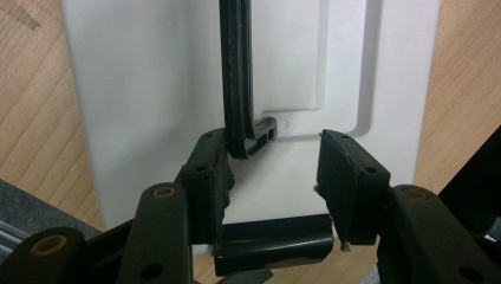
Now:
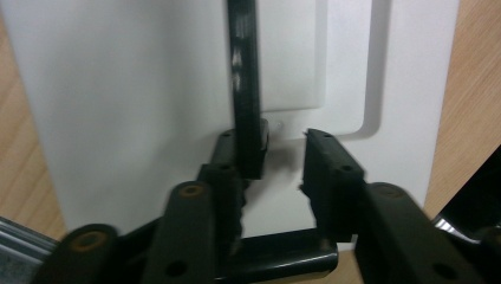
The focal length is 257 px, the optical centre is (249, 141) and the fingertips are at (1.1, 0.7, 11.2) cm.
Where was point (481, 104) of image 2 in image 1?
[460, 113]
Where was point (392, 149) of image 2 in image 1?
[381, 149]
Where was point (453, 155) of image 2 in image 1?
[436, 158]
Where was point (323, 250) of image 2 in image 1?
[317, 235]
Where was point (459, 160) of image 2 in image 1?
[441, 162]
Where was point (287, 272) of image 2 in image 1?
[281, 255]
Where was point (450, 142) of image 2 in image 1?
[434, 146]
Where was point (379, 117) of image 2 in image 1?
[370, 120]
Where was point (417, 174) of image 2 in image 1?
[403, 173]
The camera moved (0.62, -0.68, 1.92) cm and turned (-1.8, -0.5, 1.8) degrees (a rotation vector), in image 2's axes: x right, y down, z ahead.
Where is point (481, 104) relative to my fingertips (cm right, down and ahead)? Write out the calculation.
Same point in image 1: (460, 113)
Lens distortion: small
With the camera's turn undone = (460, 113) rotated by (1.8, 0.5, -1.8) degrees = (464, 98)
Disparity in x = 464 - 481 = -17 px
Pixels from centre = 464 - 249 = 215 px
Depth = (focal length * move right - pixels from centre * move ahead) / disparity = (257 * 0.62 - 215 * 1.92) / (-17) = (159.34 - 412.8) / (-17) = -253.46 / (-17) = 14.9 cm
Right of the camera: about 13.6 cm
Down from the camera: about -2.2 cm
From the fingertips = (right, down, depth) - fingertips = (13.6, -2.2, 14.9) - (1.1, 0.7, 11.2) = (12.5, -2.9, 3.7) cm
Would the fingertips close on that exact spot? no
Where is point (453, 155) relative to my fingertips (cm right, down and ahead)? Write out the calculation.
Same point in image 1: (436, 158)
Lens distortion: small
With the camera's turn undone = (436, 158) rotated by (1.8, 0.5, -1.8) degrees = (440, 144)
Disparity in x = 440 - 453 = -13 px
Pixels from centre = 440 - 249 = 191 px
Depth = (focal length * move right - pixels from centre * move ahead) / disparity = (257 * 0.62 - 191 * 1.92) / (-13) = (159.34 - 366.72) / (-13) = -207.38 / (-13) = 16.0 cm
Right of the camera: about 12.9 cm
Down from the camera: about 0.9 cm
From the fingertips = (right, down, depth) - fingertips = (12.9, 0.9, 16.0) - (1.1, 0.7, 11.2) = (11.8, 0.2, 4.8) cm
Would the fingertips close on that exact spot? no
